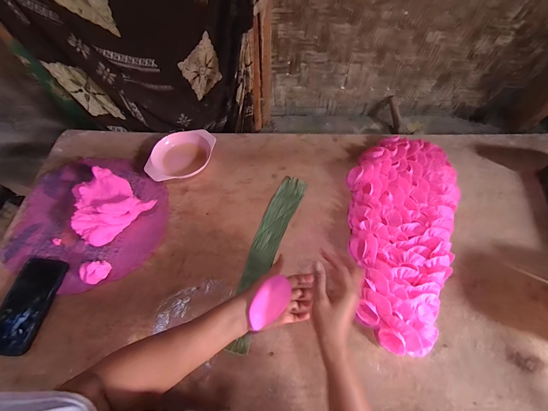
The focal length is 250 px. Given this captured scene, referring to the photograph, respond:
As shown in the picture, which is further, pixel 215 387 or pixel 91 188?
pixel 91 188

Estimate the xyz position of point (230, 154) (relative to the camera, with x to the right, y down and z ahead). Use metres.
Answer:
(-0.122, -0.141, 0.701)

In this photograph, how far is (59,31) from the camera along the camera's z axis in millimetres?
510

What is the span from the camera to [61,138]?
0.703m

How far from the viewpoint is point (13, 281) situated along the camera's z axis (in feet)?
1.641

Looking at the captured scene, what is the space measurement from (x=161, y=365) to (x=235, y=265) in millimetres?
231

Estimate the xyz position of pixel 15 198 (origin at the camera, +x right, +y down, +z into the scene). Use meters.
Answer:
(-0.721, -0.020, 0.707)

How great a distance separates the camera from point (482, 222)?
0.606 m

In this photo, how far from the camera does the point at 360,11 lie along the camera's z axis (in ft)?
2.038

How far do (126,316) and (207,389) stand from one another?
206 mm

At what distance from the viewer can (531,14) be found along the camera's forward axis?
2.049ft

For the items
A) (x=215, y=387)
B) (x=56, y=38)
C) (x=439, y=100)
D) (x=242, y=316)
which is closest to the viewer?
(x=242, y=316)

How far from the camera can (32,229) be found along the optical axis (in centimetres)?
56.7

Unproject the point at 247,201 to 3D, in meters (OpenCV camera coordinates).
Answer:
(-0.067, -0.009, 0.631)

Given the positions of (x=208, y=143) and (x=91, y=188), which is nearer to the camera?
(x=91, y=188)

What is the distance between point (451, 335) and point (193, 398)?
0.489 meters

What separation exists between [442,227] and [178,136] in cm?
68.9

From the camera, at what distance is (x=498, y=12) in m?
0.623

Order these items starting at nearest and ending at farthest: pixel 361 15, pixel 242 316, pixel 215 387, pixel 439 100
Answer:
pixel 242 316 → pixel 215 387 → pixel 361 15 → pixel 439 100

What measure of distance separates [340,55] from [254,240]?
57.6 centimetres

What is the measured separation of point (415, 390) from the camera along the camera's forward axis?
44.4 centimetres

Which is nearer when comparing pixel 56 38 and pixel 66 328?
pixel 66 328

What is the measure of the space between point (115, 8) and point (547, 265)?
3.449 feet
